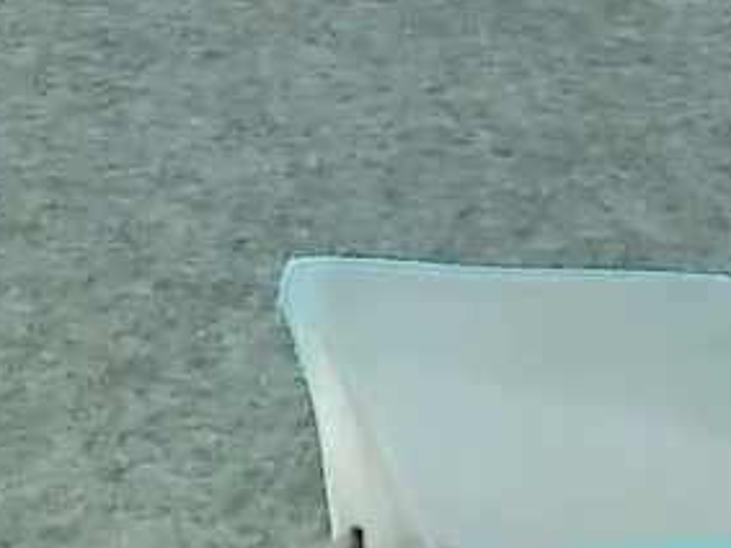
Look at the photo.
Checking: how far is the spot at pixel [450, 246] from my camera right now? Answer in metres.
It's 0.324 m away.
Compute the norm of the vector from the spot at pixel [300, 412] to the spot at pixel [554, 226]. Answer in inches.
Just about 3.9 in.
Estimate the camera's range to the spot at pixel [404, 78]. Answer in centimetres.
Somewhere near 38.8 cm.
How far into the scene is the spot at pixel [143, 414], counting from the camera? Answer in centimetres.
27.8 cm.
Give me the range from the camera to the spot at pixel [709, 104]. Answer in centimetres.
Maybe 37.9 cm.
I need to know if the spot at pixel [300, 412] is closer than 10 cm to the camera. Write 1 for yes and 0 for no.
0
